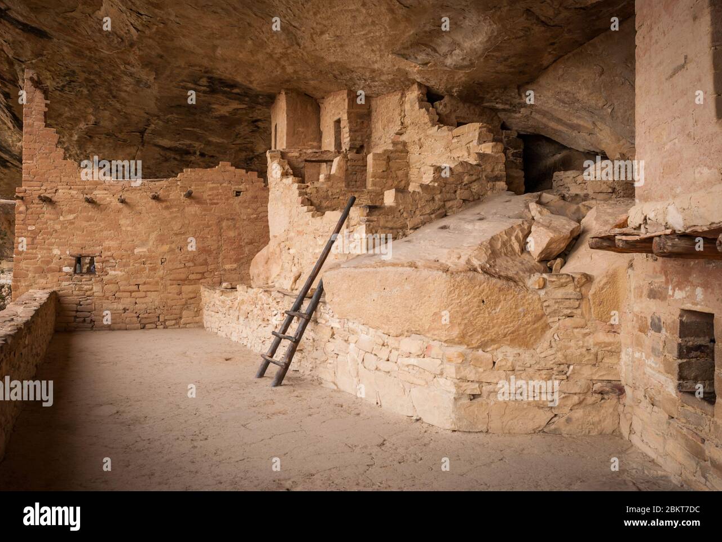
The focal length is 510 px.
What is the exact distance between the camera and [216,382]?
6.29 metres

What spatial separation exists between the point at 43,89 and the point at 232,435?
991 cm

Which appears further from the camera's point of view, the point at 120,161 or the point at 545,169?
the point at 120,161

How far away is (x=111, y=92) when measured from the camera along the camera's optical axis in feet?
39.6

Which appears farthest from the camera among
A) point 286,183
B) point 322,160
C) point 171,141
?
point 171,141

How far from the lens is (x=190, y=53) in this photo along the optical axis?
10.2 m

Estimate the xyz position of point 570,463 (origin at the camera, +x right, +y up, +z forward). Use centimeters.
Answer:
(159, -146, 389)

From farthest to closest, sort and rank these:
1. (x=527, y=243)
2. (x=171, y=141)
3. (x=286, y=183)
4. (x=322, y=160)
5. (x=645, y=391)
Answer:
(x=171, y=141) → (x=322, y=160) → (x=286, y=183) → (x=527, y=243) → (x=645, y=391)

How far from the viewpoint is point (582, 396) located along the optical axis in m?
4.37

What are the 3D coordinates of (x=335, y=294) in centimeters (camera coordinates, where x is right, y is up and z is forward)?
(-28, -27, 580)

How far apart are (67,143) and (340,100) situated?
26.4ft

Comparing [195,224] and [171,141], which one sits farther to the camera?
[171,141]

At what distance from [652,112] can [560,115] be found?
5.74 m

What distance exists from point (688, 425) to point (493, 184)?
172 inches

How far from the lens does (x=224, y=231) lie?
11214 mm

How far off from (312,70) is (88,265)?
20.6 ft

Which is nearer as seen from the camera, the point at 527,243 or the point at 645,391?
the point at 645,391

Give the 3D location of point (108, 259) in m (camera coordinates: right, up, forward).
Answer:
(-5.36, 0.25, 10.90)

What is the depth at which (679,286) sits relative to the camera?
11.6 ft

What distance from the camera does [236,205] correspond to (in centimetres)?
1120

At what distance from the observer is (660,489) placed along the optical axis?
3.50m

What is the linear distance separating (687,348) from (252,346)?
6284 mm

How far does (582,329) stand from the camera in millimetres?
4350
